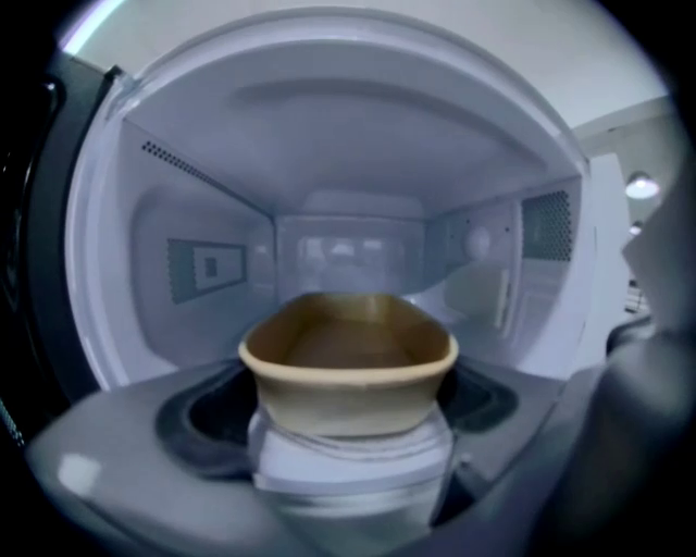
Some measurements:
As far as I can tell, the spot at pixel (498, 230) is 13.5 centimetres from the camera.
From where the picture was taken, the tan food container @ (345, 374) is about 5.2 centimetres away.
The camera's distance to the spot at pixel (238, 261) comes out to 20.6 centimetres.
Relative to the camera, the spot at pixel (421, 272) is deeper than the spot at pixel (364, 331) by 16.6 centimetres.
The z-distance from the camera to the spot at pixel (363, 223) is 29.5 centimetres.
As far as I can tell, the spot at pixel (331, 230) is 29.2 centimetres from the camera.
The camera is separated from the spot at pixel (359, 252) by 30.6 centimetres.
